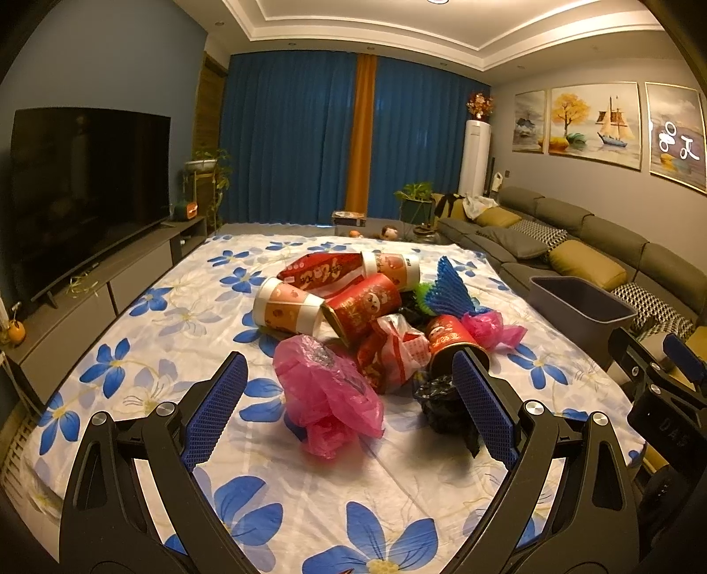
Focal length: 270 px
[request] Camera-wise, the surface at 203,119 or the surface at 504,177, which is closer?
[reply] The surface at 203,119
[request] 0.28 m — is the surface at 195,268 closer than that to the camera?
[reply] No
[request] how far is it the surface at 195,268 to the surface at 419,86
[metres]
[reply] Around 3.59 m
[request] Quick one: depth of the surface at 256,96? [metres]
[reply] Around 2.66 m
